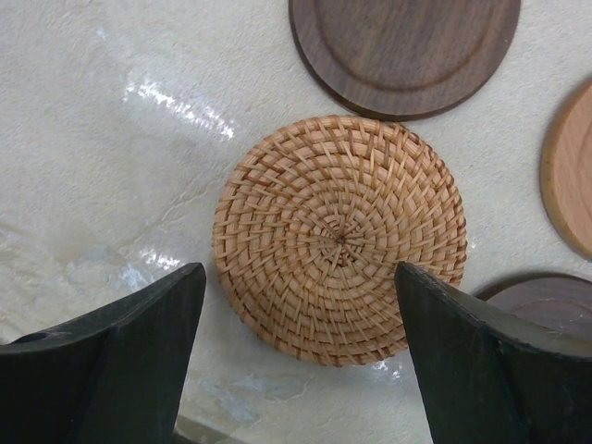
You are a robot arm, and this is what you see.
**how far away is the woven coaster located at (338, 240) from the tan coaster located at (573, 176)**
10.0 centimetres.

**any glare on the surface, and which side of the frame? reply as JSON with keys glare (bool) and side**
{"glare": true, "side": "left"}

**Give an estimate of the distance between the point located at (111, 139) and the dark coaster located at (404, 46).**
12.7 centimetres.

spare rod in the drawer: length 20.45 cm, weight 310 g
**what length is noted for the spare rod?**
20.45 cm

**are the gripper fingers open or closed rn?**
open

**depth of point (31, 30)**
15.0 centimetres.

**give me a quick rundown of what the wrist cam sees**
A round woven mat lies flat on a pale, slightly shiny surface, with two black gripper fingers coming in from the bottom. Around it are parts of other round pieces: dark brown ones at the top and lower right, and a lighter tan one at the right edge.

